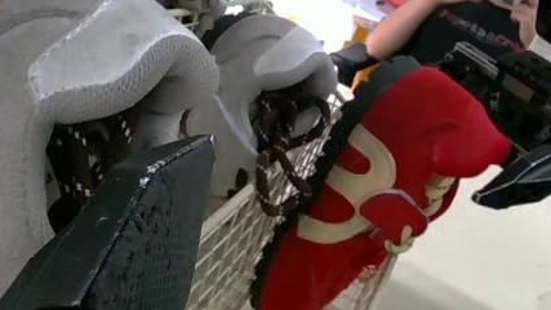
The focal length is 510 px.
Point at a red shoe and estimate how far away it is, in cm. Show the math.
Pixel: (410, 134)
Edge pixels: (321, 156), (405, 248)
Size in pixels = sqrt((405 - 321)^2 + (248 - 156)^2) = 125 px
Real size ≈ 5.7 cm
Distance from the camera = focal length * real size / size in pixels = 510 * 5.7 / 125 = 23.3 cm
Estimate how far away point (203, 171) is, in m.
0.096
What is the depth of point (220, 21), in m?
0.247
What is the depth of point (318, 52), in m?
0.223
